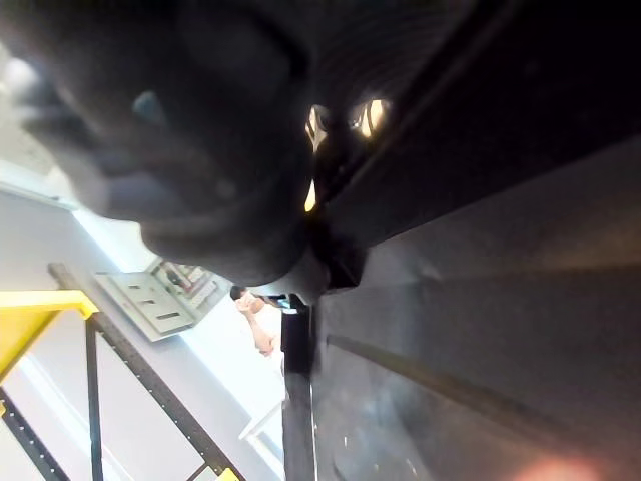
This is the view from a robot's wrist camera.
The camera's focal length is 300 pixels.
Which is further into the scene, pixel (392, 175) or pixel (362, 410)?

Pixel (362, 410).

In this photo, does pixel (439, 134) lie less than 0.03m from the point the shot was taken from?

No.

the depth at pixel (388, 110), in metres?

0.070m.

